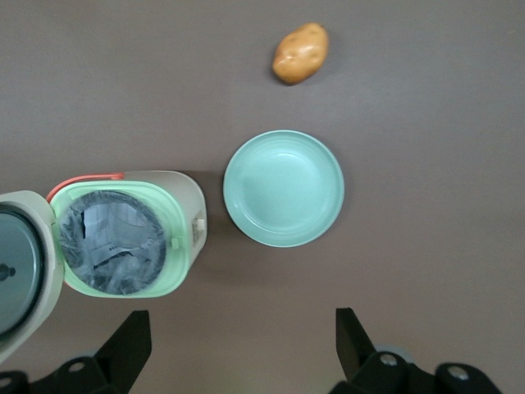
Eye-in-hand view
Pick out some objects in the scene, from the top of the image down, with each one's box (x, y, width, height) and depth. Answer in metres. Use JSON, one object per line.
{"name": "potato", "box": [272, 23, 57, 62], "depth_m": 0.457}
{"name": "turquoise plate", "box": [223, 131, 122, 116], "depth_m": 0.546}

